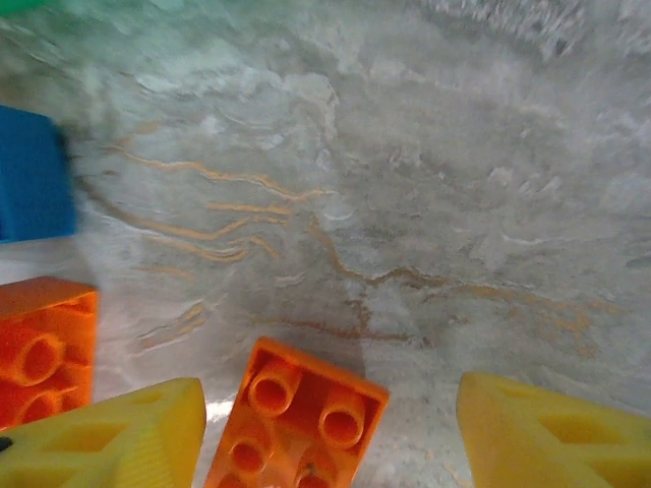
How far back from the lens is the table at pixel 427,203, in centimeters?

Roughly 9.7 cm from the viewpoint.

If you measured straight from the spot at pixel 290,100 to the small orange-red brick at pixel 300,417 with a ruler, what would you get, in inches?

My estimate is 3.1 in.

